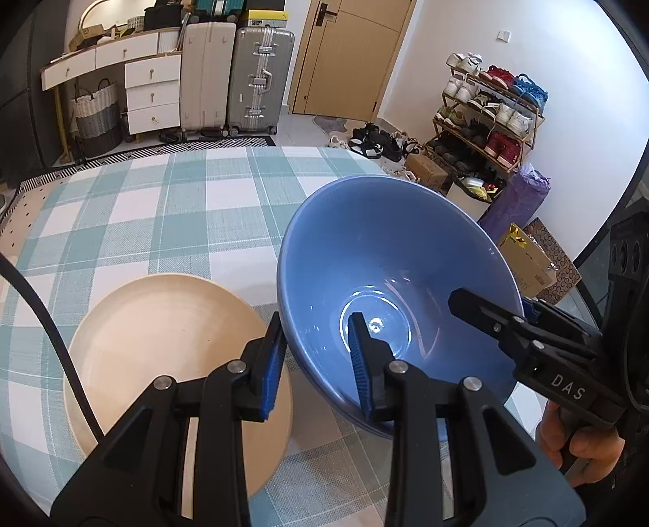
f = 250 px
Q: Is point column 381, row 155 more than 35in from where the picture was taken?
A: Yes
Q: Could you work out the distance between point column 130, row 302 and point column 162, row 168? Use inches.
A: 12.5
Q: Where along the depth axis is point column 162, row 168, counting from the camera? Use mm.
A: 398
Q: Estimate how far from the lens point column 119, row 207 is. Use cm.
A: 31.0
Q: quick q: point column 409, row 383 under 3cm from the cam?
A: No
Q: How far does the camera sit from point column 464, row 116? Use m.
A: 1.663
